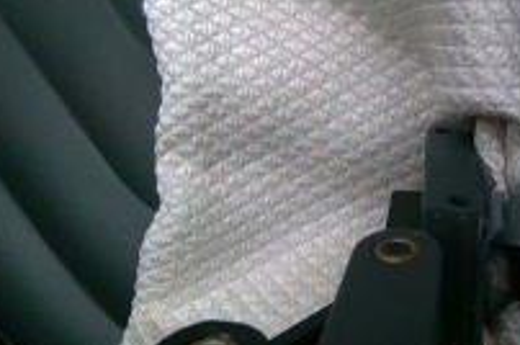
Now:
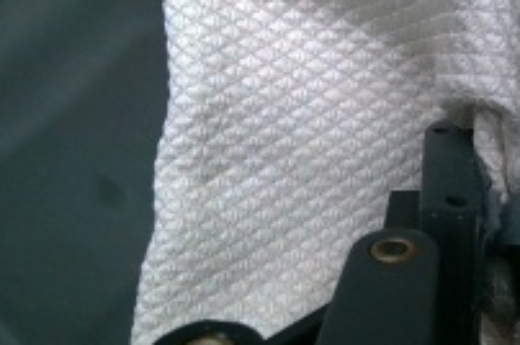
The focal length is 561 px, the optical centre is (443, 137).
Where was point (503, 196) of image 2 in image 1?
moved
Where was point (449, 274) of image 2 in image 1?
on the gripper
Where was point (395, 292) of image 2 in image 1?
on the gripper
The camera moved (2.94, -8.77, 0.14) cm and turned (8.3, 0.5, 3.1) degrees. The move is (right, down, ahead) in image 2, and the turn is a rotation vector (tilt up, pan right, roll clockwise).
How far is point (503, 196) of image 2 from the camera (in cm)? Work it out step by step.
In image 1: it moved, so can't triangulate
Depth by eye ≈ 10.3 cm
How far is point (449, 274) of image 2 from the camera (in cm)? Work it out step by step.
In image 1: it moves with the camera, so can't triangulate
Depth by eye ≈ 8.3 cm
